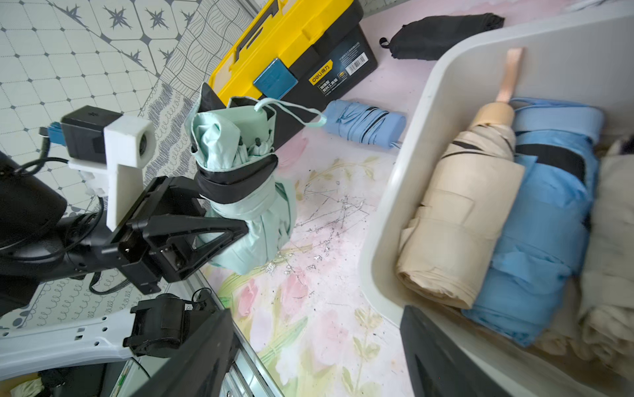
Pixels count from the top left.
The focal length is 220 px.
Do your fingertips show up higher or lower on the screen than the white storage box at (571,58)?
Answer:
Lower.
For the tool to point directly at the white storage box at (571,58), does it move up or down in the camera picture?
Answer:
Up.
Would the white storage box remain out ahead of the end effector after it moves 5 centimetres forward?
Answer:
Yes.
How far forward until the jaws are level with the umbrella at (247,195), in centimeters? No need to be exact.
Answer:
11 centimetres.
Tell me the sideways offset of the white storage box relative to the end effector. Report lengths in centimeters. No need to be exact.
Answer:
18 centimetres to the right.
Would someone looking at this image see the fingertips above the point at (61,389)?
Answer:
Yes.
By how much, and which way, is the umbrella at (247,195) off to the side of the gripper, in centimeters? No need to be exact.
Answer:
6 centimetres to the left.
